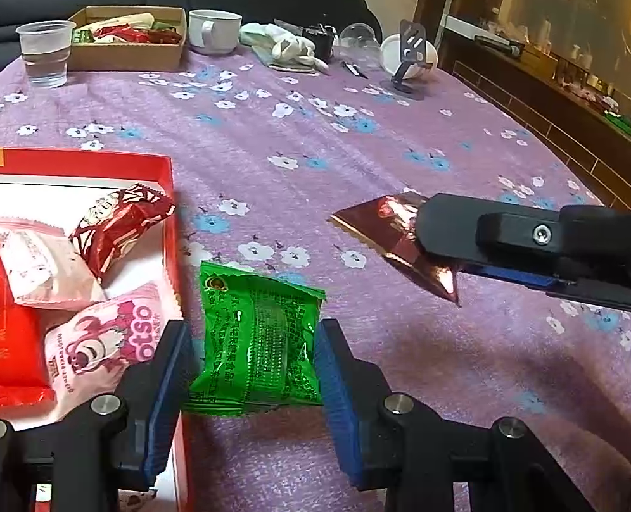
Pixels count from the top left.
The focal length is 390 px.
1. Identify whichever of the surface at (x=457, y=447) and the surface at (x=70, y=404) lies farther from the camera.
The surface at (x=70, y=404).
2. Length of the straight line joining the surface at (x=328, y=169) and the surface at (x=457, y=447) in meters?
Around 0.297 m.
3. How far does the surface at (x=513, y=233) sit from the surface at (x=311, y=6) in meters?
Around 1.742 m.
4. Quick one: depth of the surface at (x=328, y=169) in meters?
Around 0.345 m.
